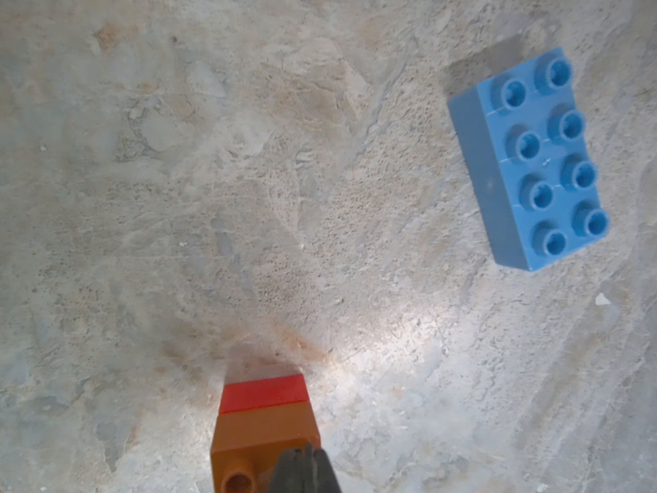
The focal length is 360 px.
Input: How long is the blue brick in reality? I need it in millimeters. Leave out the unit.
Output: 59
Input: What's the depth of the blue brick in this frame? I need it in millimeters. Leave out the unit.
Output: 114
